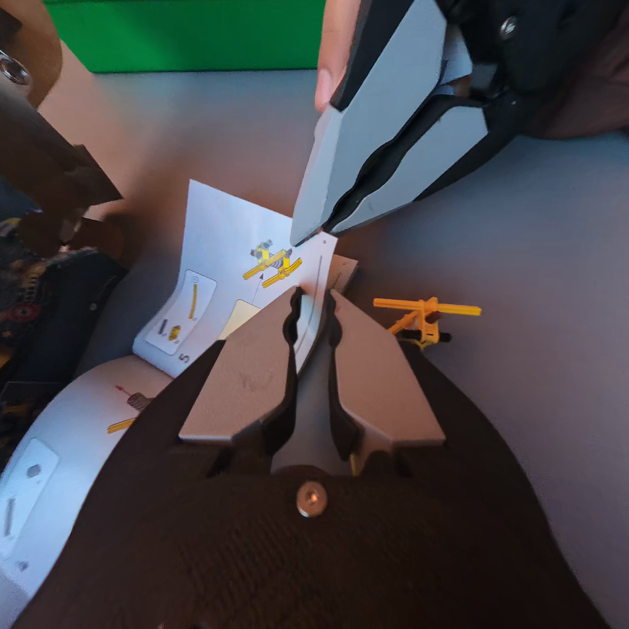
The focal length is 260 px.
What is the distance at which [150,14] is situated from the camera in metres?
0.21

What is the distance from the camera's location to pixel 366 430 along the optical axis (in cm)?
6.6

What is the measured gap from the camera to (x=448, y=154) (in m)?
0.12

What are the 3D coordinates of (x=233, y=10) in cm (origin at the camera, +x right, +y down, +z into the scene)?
(-6.3, -23.4, 20.4)

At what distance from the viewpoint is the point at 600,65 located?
17.0 centimetres

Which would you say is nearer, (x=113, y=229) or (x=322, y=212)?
(x=322, y=212)

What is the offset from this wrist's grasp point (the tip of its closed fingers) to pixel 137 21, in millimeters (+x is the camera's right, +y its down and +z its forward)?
(-143, -222, 61)

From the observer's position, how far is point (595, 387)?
0.15m

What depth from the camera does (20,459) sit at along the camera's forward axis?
0.12 metres

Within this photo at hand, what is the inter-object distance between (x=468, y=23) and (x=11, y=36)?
255 millimetres

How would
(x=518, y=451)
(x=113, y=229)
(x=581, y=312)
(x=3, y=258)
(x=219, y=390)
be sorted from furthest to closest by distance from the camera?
(x=113, y=229) → (x=581, y=312) → (x=518, y=451) → (x=3, y=258) → (x=219, y=390)

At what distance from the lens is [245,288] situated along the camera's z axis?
0.17 m

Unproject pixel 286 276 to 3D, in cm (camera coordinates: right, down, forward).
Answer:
(-1.7, -2.3, 16.1)

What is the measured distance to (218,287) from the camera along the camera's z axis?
0.18 m

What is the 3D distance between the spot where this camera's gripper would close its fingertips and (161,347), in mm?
102

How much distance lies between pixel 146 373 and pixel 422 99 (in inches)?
7.48

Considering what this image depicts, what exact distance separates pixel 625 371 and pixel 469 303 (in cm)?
9.1

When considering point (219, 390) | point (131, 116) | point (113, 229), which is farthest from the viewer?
point (131, 116)

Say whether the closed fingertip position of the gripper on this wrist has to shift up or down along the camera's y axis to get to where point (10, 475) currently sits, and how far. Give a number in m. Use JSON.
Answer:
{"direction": "down", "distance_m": 0.090}

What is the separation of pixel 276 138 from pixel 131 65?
164 mm

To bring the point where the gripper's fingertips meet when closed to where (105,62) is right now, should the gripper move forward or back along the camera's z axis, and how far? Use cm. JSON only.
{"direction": "forward", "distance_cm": 9.2}

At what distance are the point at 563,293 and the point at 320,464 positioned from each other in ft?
0.60

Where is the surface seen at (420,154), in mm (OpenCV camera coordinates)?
(48, -72, 119)

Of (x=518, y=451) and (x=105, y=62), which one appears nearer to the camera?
(x=518, y=451)

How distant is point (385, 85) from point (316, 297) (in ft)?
0.28

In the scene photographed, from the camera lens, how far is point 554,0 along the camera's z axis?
90 millimetres

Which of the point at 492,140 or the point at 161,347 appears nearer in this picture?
the point at 492,140
